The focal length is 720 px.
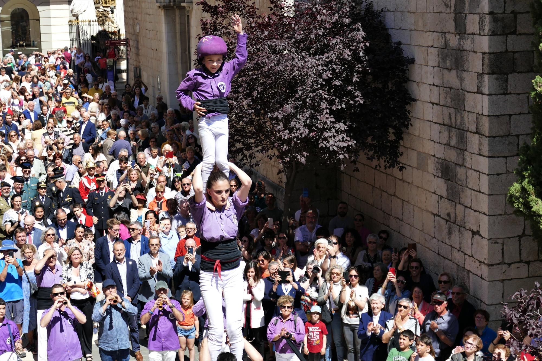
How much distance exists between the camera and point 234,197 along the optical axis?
636 centimetres

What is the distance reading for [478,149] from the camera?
363 inches

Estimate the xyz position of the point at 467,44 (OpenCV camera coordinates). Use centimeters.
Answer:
(253, -175, 930)

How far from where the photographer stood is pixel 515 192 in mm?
8172

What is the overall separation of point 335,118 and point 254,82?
134 centimetres

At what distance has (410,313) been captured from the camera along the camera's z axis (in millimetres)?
8906

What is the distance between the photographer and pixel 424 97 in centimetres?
1052

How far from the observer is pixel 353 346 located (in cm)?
966

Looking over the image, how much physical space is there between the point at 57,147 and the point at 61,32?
26.6 metres

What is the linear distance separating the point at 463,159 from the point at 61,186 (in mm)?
7382

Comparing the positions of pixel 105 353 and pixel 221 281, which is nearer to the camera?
pixel 221 281

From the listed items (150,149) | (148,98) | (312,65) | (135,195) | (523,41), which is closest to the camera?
(523,41)

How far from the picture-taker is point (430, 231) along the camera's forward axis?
10.6 metres

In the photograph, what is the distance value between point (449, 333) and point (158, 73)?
1776cm

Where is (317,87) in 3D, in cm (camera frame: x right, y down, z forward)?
(68, -136, 1050)

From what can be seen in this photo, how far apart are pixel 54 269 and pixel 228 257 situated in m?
4.66

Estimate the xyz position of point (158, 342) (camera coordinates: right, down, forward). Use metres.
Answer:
(-1.44, 2.08, 9.23)

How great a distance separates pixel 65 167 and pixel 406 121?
7.09 metres

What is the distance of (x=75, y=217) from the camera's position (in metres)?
12.2

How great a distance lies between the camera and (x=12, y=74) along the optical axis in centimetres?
2828

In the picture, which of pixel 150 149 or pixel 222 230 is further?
pixel 150 149

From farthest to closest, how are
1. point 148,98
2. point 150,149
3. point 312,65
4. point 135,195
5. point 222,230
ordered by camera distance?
point 148,98
point 150,149
point 135,195
point 312,65
point 222,230

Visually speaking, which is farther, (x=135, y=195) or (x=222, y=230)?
(x=135, y=195)
